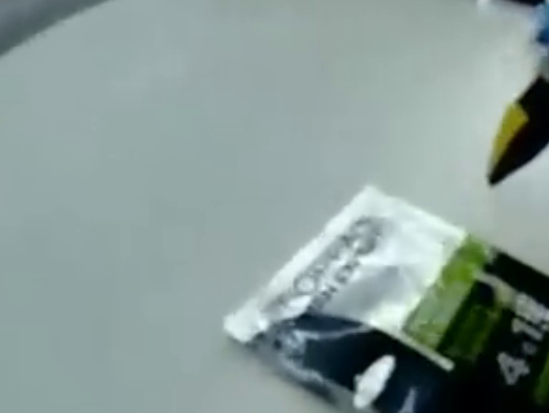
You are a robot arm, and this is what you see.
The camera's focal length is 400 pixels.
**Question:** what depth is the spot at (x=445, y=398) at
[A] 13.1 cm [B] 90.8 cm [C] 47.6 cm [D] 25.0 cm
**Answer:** [A] 13.1 cm

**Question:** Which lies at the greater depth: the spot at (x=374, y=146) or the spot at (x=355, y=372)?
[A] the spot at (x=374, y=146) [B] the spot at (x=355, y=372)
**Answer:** [A] the spot at (x=374, y=146)

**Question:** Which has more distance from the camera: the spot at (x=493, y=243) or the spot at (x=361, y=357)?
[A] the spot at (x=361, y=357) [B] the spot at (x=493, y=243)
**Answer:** [B] the spot at (x=493, y=243)

